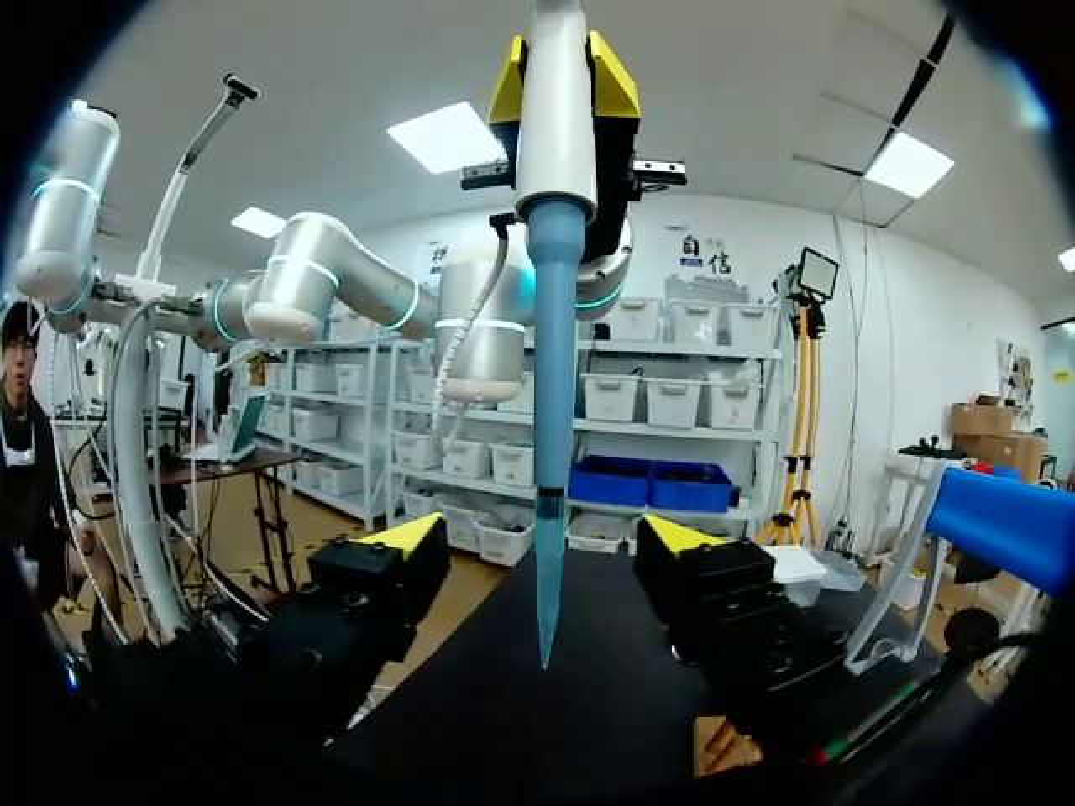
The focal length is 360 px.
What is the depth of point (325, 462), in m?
2.62
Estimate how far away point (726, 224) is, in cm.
211.5
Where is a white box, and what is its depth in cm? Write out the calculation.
Location: (610, 393)
Edge pixels: (585, 396), (635, 399)
Apparent size = √((635 - 585)² + (399 - 396)²) = 50 px
Real size ≈ 25.4 cm
Distance from the camera = focal length · real size / apparent size = 360 · 25.4 / 50 = 182.9 cm
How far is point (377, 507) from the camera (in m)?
2.37
